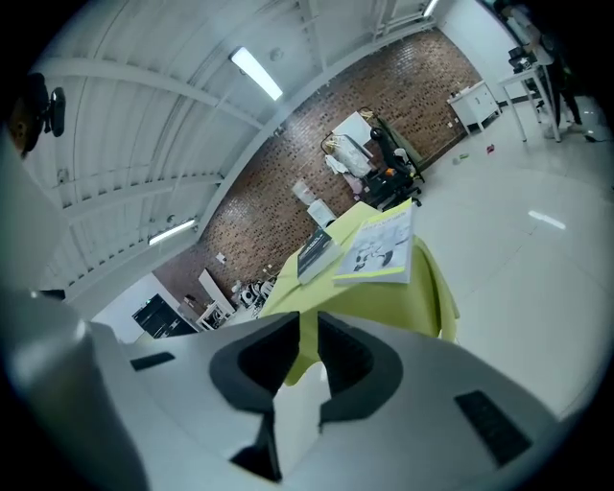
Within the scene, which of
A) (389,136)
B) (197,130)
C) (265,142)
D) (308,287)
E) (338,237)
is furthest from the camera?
(265,142)

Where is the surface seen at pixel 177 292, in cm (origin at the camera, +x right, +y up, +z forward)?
(-634.9, -243.2, 555.6)

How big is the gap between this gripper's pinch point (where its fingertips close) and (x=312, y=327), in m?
0.323

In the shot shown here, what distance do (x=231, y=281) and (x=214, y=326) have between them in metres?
1.958

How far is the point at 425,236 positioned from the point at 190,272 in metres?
6.643

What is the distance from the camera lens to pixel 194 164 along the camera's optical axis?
206.5 cm

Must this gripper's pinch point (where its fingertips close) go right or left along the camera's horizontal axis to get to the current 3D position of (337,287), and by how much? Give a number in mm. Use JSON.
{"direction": "right", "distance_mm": 81}

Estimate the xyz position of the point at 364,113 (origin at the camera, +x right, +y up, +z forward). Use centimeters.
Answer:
(88.4, 200.6, 169.4)

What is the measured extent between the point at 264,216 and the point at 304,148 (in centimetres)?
167.7

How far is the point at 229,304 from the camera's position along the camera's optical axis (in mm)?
4275

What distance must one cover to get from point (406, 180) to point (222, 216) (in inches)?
154.65

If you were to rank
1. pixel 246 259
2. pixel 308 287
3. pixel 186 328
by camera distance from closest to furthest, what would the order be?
1. pixel 308 287
2. pixel 246 259
3. pixel 186 328

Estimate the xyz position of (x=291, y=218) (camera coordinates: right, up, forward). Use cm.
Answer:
(-33.4, 55.6, 309.1)

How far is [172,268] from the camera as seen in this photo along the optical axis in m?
4.816

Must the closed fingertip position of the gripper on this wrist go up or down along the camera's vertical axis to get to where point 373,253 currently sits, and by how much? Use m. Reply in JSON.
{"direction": "up", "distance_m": 0.031}

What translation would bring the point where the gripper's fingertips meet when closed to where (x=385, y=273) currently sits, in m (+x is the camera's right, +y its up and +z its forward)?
(0.147, -0.001, 0.131)

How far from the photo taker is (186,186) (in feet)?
6.978

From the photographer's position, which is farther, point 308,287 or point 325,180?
point 325,180

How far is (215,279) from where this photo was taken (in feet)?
14.435

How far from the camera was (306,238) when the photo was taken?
10.511 feet

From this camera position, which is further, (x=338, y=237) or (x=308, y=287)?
(x=338, y=237)

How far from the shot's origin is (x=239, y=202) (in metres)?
3.174

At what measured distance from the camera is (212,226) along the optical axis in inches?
140.75

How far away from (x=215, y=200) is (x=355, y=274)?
397.7 cm

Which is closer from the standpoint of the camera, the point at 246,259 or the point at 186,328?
the point at 246,259

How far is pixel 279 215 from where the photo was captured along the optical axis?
10.223 feet

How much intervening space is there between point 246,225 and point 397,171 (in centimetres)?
325.7
